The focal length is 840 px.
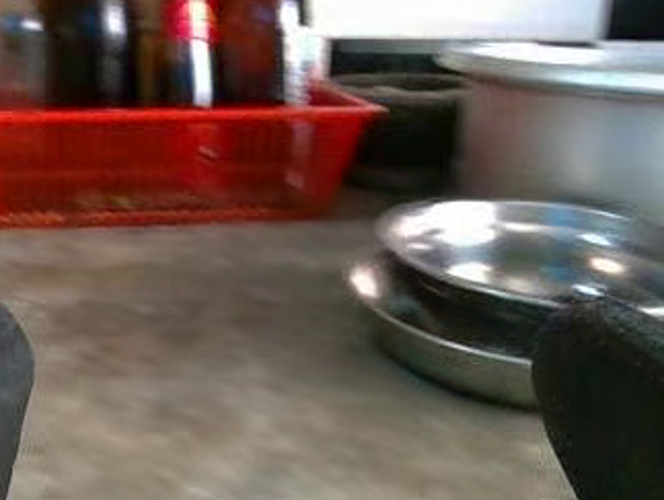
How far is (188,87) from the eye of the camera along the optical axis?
568mm

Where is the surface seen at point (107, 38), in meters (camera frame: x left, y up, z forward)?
(0.154, 0.146, 0.560)

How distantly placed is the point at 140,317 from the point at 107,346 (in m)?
0.04

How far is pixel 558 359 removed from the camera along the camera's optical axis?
102 mm

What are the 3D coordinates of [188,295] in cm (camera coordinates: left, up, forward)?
(7.9, -2.5, 45.1)

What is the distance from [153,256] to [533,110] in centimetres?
23.8

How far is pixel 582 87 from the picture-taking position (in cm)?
46.1

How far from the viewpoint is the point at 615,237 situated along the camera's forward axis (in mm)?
451

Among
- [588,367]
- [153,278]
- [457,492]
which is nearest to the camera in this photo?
[588,367]

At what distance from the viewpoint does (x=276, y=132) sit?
563 mm

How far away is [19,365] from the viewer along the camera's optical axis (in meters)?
0.09

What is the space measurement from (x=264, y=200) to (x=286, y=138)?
51 millimetres

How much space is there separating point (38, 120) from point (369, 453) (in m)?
0.31

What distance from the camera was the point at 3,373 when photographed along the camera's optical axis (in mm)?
85

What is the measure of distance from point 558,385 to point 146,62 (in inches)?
20.74

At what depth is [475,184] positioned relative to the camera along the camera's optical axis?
21.86 inches

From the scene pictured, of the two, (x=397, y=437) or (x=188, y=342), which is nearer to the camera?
(x=397, y=437)

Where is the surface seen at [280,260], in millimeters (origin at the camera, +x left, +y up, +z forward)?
(33, -6, 520)

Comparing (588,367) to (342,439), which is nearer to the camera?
(588,367)

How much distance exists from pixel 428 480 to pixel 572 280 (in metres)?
0.18

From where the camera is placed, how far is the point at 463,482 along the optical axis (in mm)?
303

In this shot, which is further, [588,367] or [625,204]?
[625,204]

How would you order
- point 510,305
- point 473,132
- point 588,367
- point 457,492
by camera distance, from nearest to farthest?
point 588,367, point 457,492, point 510,305, point 473,132
